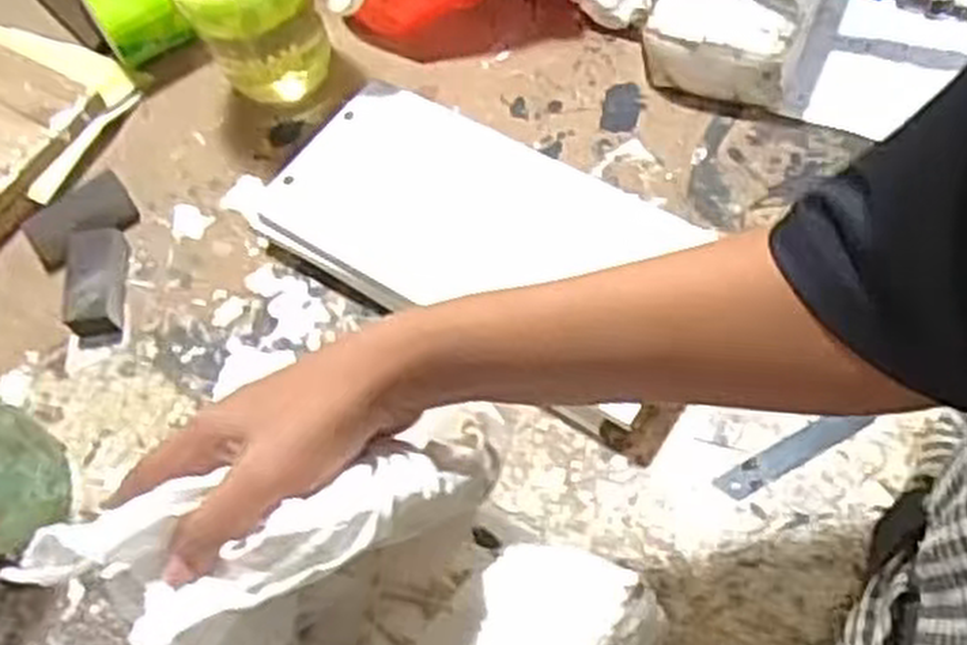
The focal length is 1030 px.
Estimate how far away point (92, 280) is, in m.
0.65
